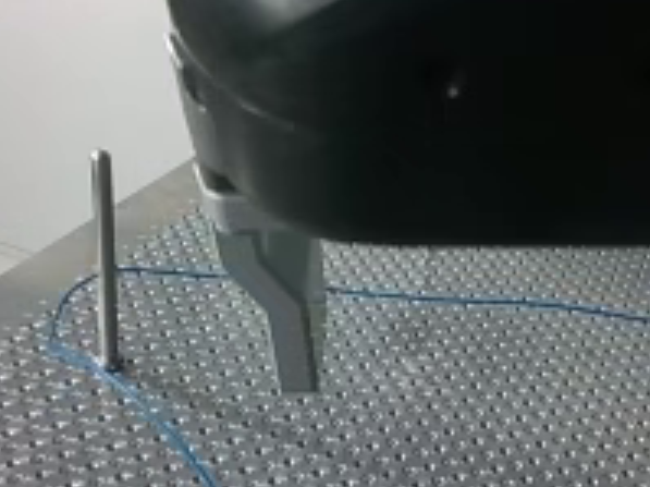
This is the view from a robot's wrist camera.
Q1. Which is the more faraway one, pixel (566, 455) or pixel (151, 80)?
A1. pixel (151, 80)

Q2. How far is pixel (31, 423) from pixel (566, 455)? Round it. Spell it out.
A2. thirty-four centimetres

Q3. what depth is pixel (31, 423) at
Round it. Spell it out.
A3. sixty-three centimetres

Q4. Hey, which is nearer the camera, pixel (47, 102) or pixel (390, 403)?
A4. pixel (390, 403)

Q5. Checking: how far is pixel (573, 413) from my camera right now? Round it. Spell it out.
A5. sixty-nine centimetres

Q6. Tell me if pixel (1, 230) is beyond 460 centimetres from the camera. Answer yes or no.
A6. no

